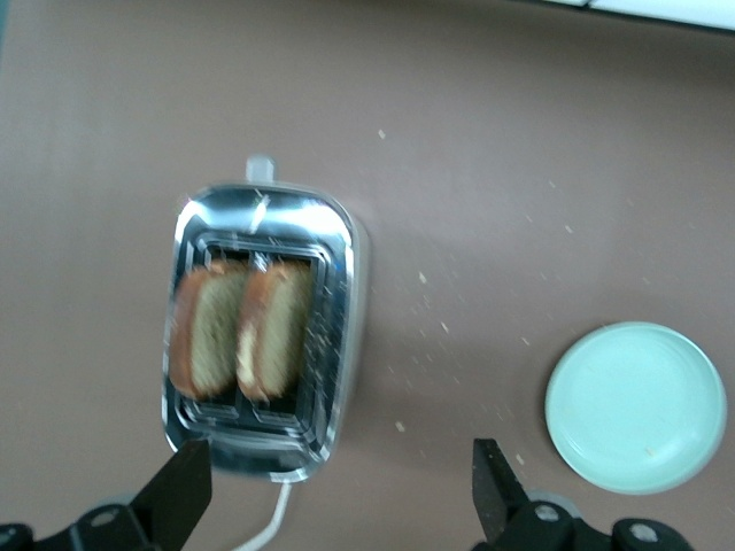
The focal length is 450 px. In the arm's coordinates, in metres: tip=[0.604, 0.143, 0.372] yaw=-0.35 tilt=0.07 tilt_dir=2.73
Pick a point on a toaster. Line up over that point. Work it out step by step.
Toaster: pixel (331, 333)
Spot straight below the gripper: (385, 305)
Offset right in the picture ≈ -0.036 m
Offset up in the picture ≈ 0.003 m
Picture right, in the arm's axes = (cos(yaw), sin(yaw)) = (cos(-0.35), sin(-0.35)) = (0.939, -0.343)
Picture up, in the arm's axes = (-sin(yaw), cos(yaw)) = (0.343, 0.939)
Move = offset right * picture right + offset up * picture up = -0.036 * (0.939, -0.343) + 0.003 * (0.343, 0.939) = (-0.033, 0.015) m
Target = tip + move = (0.604, 0.143) + (-0.033, 0.015) = (0.571, 0.158) m
Distance to move = sqrt((-0.033)^2 + 0.015^2) = 0.036 m
Lined up to begin with (within 0.02 m)? 0.036 >= 0.02, so no
